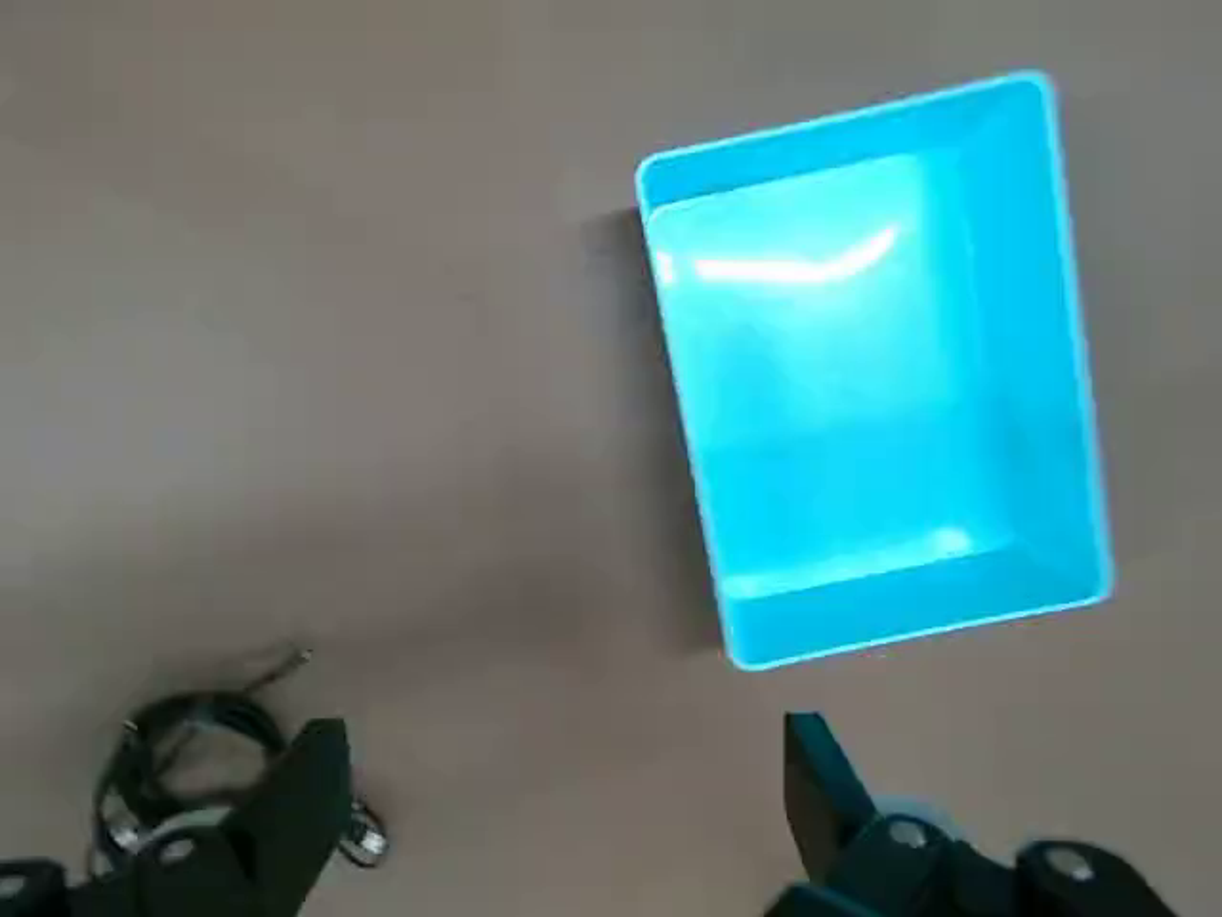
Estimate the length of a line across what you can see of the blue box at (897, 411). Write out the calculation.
Physical size ≈ 32.5 cm
Opposite edges: (839, 115), (941, 631)
Size in the image = √((941 - 839)² + (631 - 115)²) = 526 px
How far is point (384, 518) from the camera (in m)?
0.561
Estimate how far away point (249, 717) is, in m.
0.579
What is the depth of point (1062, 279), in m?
0.439
